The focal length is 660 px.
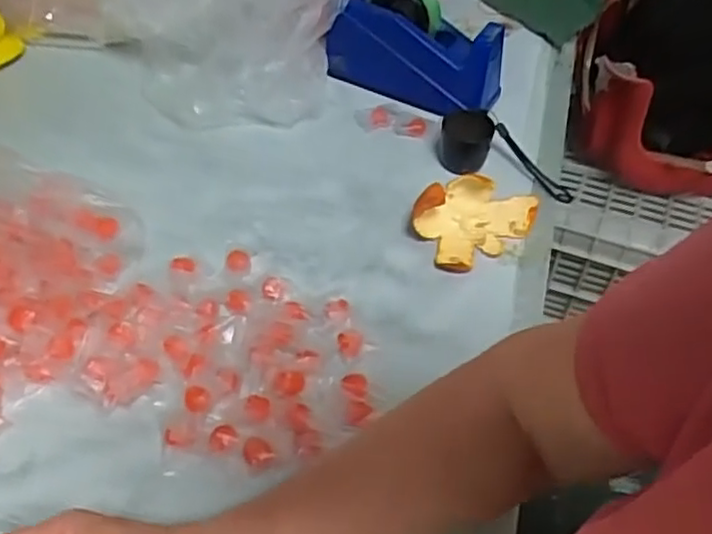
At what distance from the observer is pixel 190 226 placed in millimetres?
650

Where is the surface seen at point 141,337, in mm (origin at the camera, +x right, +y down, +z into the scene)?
(-171, 56, 525)

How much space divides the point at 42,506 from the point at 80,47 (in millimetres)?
588

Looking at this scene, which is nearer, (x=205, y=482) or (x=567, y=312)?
(x=205, y=482)

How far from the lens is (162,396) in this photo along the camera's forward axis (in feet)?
1.707

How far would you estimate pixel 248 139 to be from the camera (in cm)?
71.8

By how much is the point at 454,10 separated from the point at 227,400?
2.110 ft

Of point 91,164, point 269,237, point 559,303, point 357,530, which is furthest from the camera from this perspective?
point 559,303

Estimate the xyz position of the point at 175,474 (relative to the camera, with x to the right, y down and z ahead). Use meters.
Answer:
(-0.130, 0.149, 0.473)

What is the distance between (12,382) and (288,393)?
215 millimetres

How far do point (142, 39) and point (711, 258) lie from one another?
2.278 feet

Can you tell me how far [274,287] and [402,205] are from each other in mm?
165

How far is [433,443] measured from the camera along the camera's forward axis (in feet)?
1.306

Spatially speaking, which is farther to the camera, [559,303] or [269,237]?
[559,303]

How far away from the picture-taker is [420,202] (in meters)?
0.604

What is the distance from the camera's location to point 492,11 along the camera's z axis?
906 mm

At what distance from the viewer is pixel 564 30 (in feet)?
2.780

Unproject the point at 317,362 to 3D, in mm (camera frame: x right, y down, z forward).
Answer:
(-31, 76, 527)

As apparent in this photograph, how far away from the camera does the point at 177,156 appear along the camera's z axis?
720 mm

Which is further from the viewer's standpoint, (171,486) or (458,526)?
(171,486)

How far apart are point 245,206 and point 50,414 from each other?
266 mm

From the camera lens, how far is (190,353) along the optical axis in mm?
530

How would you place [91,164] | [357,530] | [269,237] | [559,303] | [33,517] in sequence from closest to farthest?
[357,530], [33,517], [269,237], [91,164], [559,303]
